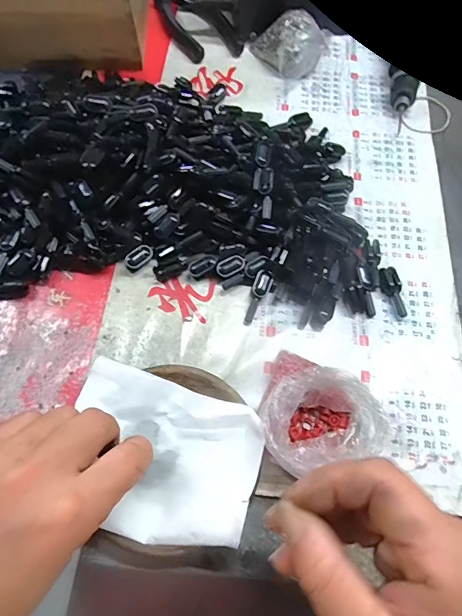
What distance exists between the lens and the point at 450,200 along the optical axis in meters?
0.367

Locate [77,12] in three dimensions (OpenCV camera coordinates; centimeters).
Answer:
(-14.3, -27.6, 38.6)

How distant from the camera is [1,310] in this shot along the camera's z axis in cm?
31.4

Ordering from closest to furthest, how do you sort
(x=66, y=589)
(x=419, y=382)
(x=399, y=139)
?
1. (x=66, y=589)
2. (x=419, y=382)
3. (x=399, y=139)

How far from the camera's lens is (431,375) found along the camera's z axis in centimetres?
29.7

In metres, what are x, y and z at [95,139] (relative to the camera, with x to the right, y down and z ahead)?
(-0.105, -0.131, 0.319)

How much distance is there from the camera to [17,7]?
0.378 meters

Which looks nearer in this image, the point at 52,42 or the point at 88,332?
the point at 88,332

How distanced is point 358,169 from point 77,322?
285mm

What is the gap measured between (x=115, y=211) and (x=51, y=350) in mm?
117

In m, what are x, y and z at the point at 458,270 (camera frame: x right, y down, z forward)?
(0.190, -0.032, 0.339)

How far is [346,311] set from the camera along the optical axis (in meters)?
0.320

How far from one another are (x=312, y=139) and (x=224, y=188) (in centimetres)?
10.8

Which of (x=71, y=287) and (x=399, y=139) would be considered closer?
(x=71, y=287)

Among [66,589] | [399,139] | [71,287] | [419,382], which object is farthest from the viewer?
[399,139]

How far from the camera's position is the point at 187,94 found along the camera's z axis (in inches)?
15.91

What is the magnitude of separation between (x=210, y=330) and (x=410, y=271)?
0.173 metres

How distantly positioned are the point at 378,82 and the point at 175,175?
10.40 inches

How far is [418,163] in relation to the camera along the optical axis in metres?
0.386

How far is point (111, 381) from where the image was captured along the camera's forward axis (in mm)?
270

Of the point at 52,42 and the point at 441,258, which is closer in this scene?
the point at 441,258

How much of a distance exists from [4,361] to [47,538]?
0.561ft

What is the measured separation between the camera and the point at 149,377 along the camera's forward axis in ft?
0.909
